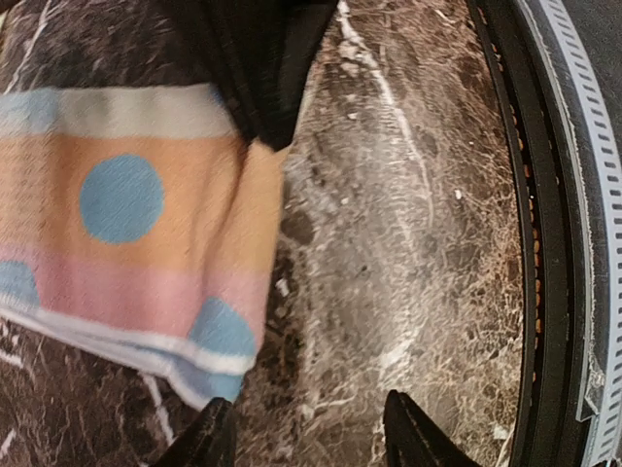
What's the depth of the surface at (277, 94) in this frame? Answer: 0.108 m
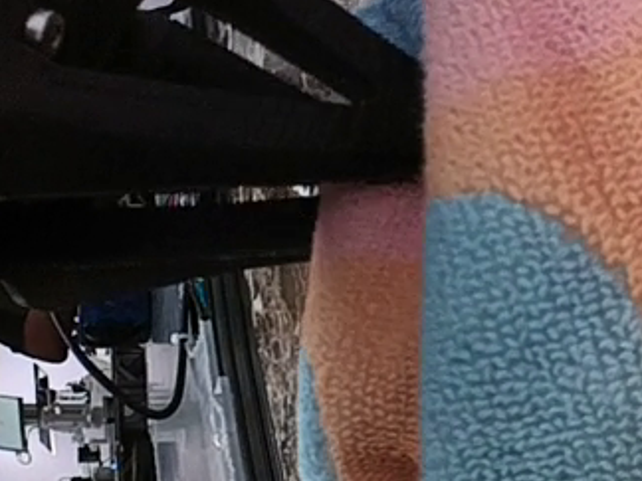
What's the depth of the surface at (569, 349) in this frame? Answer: 0.062 m
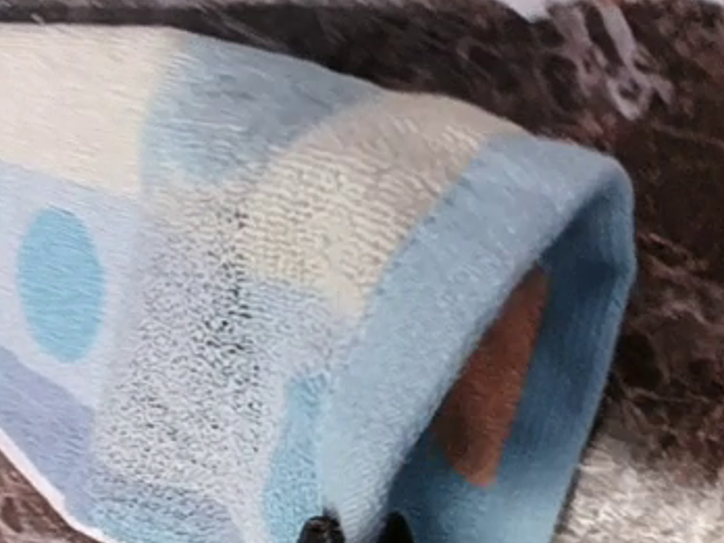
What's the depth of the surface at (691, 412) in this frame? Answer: 0.117 m
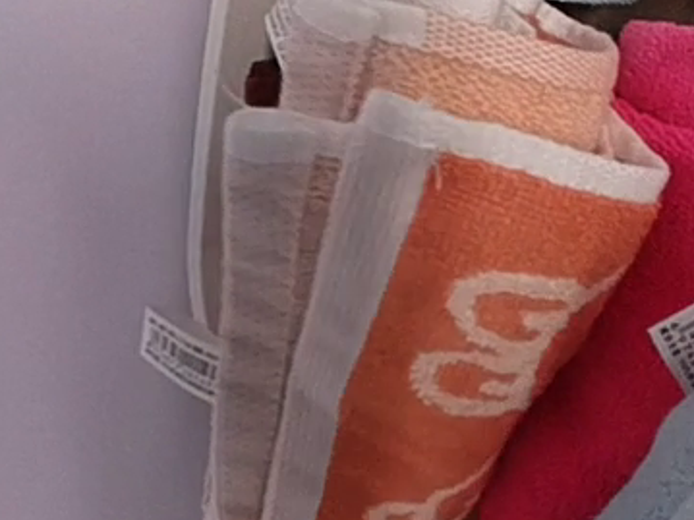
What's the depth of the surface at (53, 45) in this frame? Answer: 0.195 m
